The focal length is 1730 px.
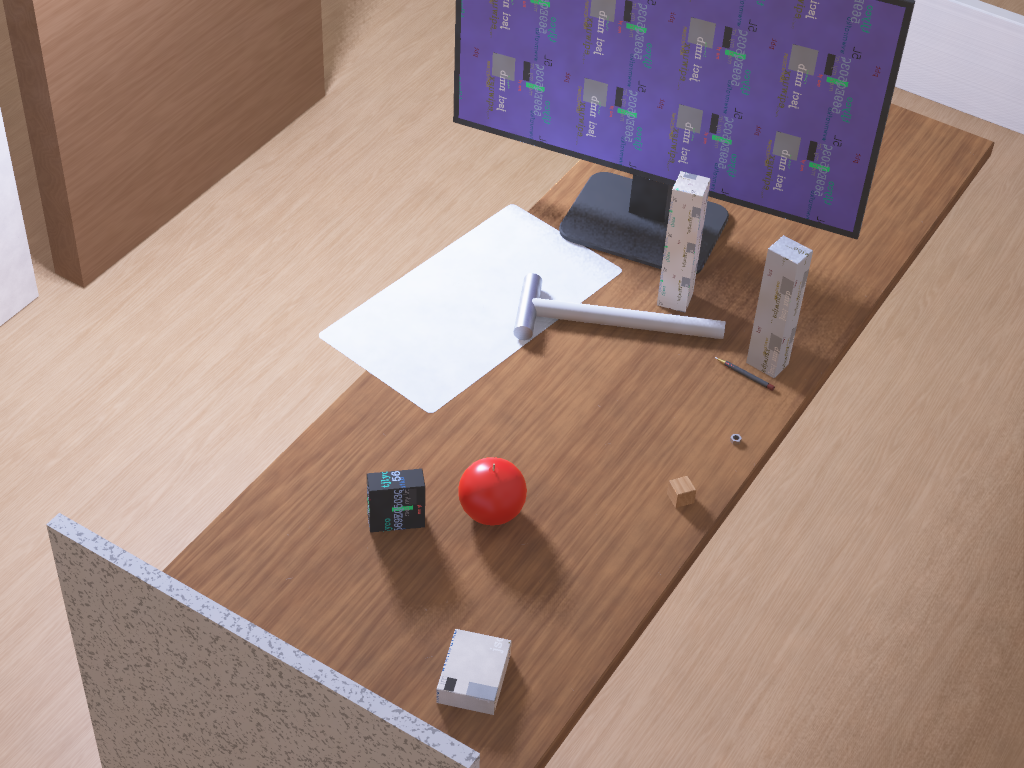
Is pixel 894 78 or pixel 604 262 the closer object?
pixel 894 78

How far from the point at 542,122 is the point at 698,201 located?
325mm

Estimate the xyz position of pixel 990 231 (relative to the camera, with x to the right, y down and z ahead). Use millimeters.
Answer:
(1044, -333, 3769)

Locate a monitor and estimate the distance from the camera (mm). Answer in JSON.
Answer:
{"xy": [689, 104], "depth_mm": 2371}

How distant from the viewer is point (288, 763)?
1.849 m

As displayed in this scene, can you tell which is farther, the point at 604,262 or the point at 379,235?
the point at 379,235

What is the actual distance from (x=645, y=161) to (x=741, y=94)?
0.197 m

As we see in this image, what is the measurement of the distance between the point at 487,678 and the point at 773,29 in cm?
92.3

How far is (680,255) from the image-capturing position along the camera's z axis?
235.1 centimetres

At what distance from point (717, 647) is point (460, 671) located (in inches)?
43.07

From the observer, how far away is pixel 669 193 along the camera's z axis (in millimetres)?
2513

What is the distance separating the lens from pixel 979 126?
404.1 cm

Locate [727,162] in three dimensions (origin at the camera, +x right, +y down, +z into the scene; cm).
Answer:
(30.0, -30.9, 240.9)

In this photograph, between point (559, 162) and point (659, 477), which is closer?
point (659, 477)

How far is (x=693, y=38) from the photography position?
7.540 ft

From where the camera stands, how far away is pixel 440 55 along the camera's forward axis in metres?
4.154

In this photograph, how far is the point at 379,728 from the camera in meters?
1.687

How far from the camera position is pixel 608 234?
2.516m
